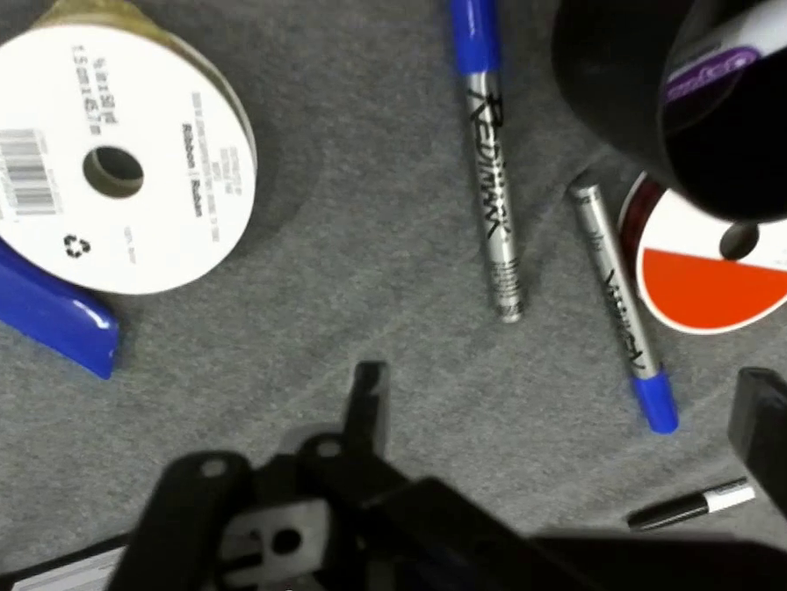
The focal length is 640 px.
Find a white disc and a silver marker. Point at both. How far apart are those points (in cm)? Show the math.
White disc: pixel (158, 190), depth ≈ 25.0 cm
Silver marker: pixel (494, 181), depth ≈ 28.6 cm
Gap in the image plane ≈ 13.3 cm
Depth gap = 28.6 - 25.0 = 3.6 cm
Total distance = √(gap in the image plane² + depth gap²) = √(13.3² + 3.6²) = 13.8 cm
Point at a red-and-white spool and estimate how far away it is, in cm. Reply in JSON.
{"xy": [711, 287], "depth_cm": 32.5}
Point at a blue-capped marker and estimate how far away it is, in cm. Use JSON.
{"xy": [622, 299], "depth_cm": 32.8}
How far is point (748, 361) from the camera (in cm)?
38.7
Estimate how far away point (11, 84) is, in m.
0.22
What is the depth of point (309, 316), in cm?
31.7
